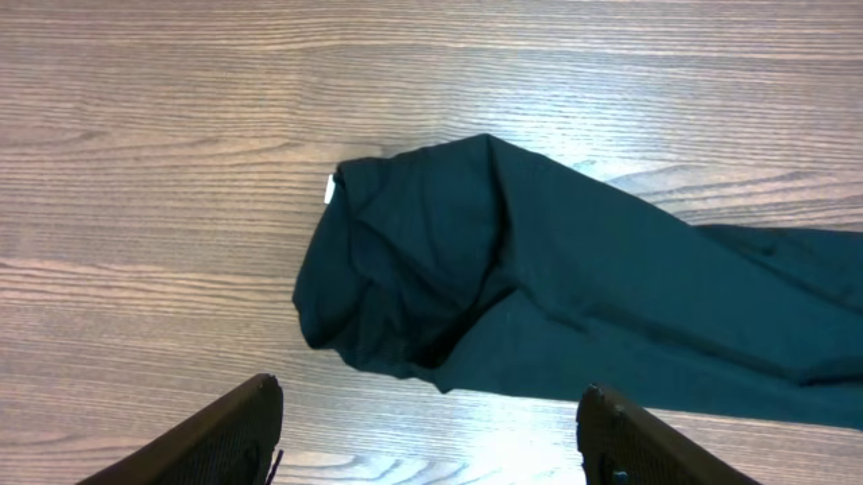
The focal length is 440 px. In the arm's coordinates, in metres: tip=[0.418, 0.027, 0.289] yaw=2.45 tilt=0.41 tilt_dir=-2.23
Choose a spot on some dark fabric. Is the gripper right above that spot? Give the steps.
Dark fabric: at (502, 280)
Going straight down, the gripper lands at: (436, 269)
Error right in the picture ≈ 0.056 m
Error up in the picture ≈ -0.010 m
Picture right, in the arm's axes = (cos(yaw), sin(yaw)) = (cos(2.45), sin(2.45)) = (-0.770, 0.638)
Picture up, in the arm's axes = (-sin(yaw), cos(yaw)) = (-0.638, -0.770)
Move = error right × picture right + error up × picture up = 0.056 × (-0.770, 0.638) + (-0.010) × (-0.638, -0.770) = (-0.037, 0.043) m
Goal = tip + move = (0.418, 0.027) + (-0.037, 0.043) = (0.381, 0.070) m
Length of the move = √((-0.037)² + 0.043²) = 0.057 m
Lined up (within 0.02 m)? 0.057 ≥ 0.02, so no
